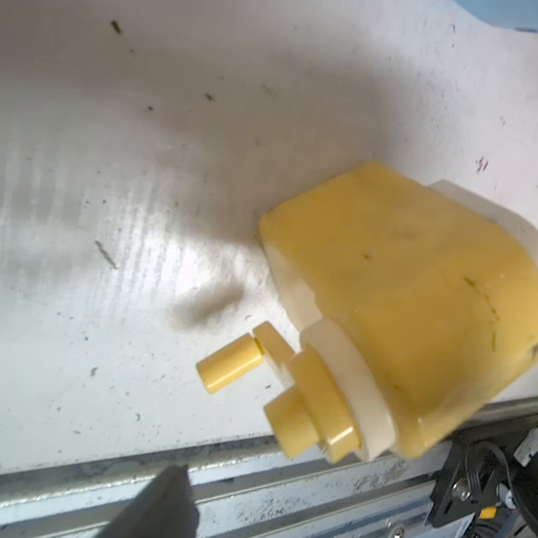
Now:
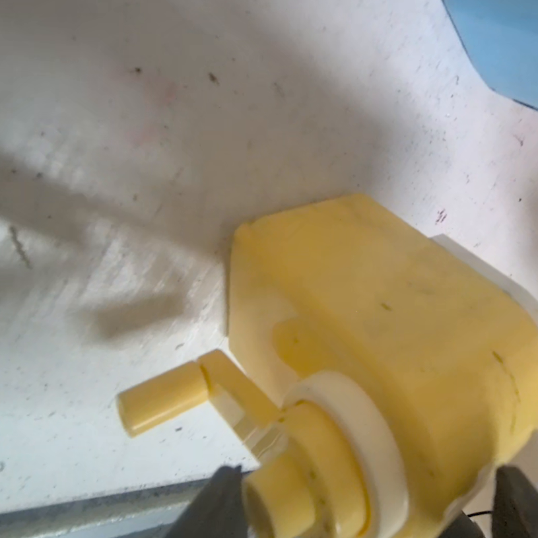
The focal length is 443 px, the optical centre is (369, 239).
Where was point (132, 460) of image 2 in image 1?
[236, 413]
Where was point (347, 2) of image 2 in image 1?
out of view
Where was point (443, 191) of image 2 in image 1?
[475, 140]
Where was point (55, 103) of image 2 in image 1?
[100, 148]
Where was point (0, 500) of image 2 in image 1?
[145, 443]
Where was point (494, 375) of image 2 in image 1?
[469, 292]
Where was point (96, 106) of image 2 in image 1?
[128, 142]
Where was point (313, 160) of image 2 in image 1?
[321, 141]
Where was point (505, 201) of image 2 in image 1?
out of view
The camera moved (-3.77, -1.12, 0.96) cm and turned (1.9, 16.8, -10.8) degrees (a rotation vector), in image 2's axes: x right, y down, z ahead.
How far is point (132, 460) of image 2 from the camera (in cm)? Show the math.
In image 1: (236, 413)
Lens distortion: small, but non-square pixels can throw off triangulation
Estimated depth ≈ 14.2 cm
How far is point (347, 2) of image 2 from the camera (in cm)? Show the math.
In image 1: out of view, so can't triangulate
Estimated depth ≈ 11.7 cm
